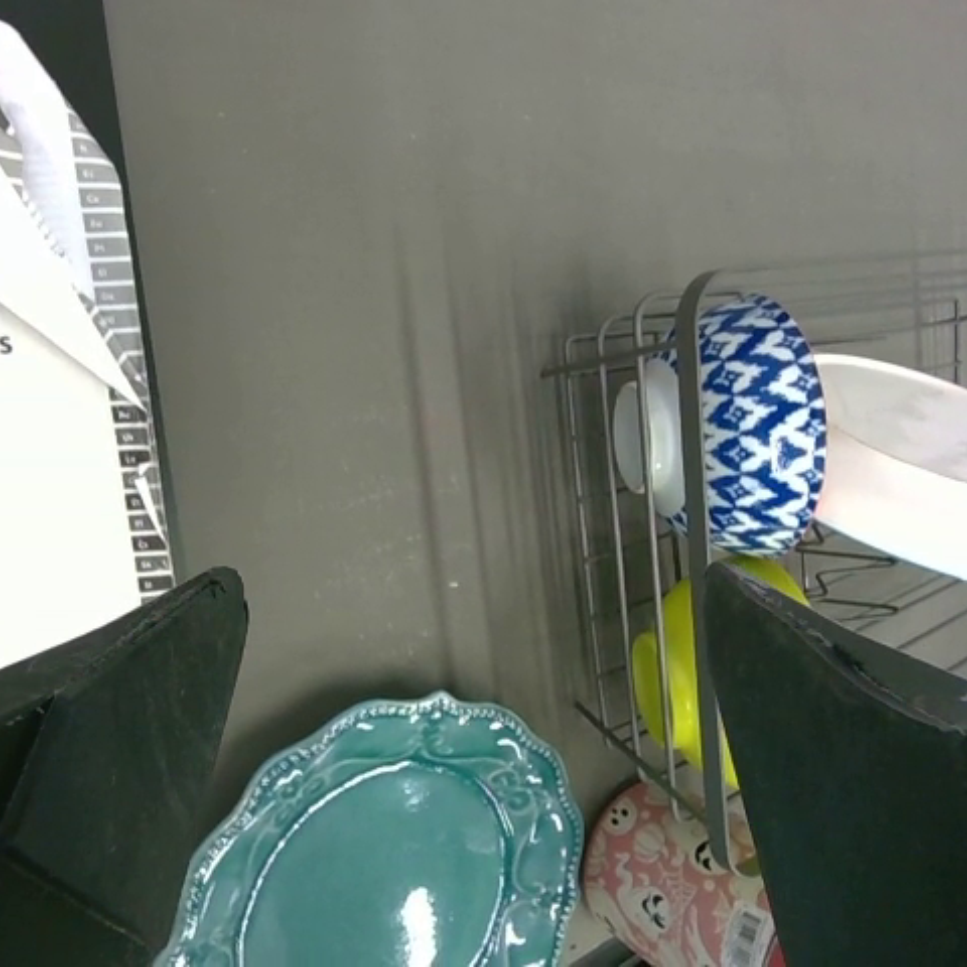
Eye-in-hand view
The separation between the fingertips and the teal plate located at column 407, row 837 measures 9.9 inches.
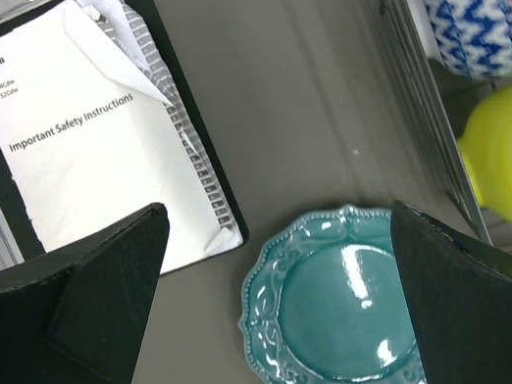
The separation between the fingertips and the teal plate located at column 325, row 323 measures 9.9 inches.
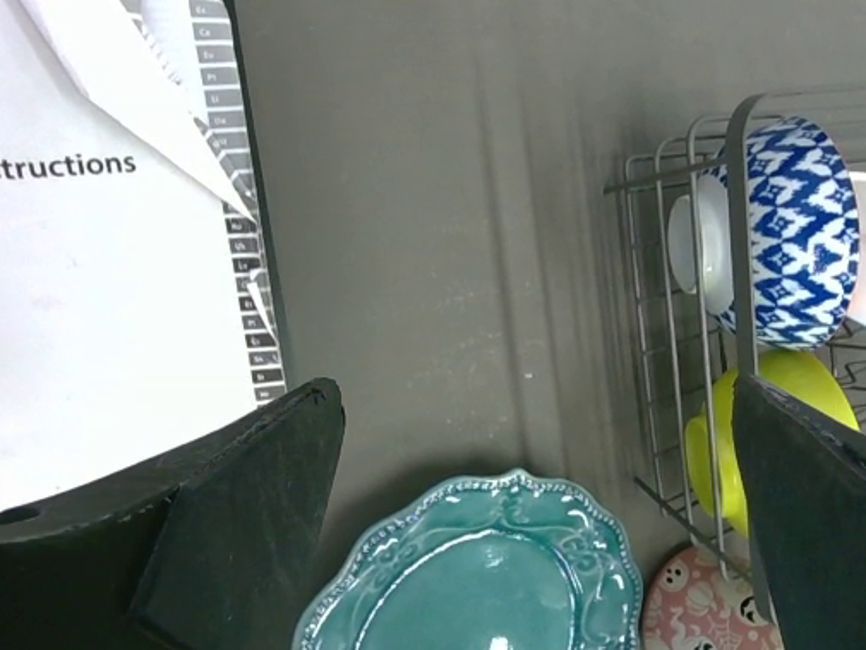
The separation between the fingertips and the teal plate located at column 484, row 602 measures 9.5 inches.
